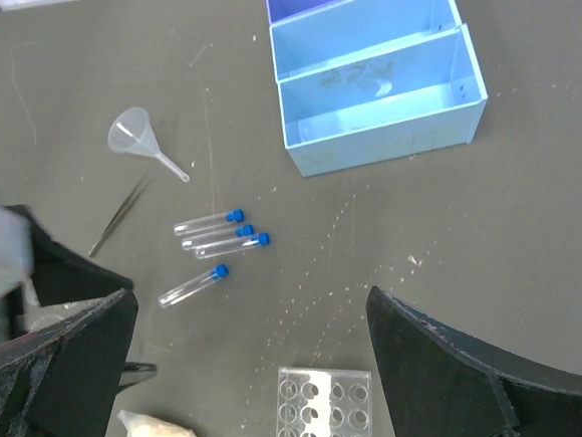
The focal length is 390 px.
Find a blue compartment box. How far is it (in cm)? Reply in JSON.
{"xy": [406, 99], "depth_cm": 40.5}
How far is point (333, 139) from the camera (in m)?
0.349
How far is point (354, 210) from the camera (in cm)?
39.3
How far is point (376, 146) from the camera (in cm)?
36.8
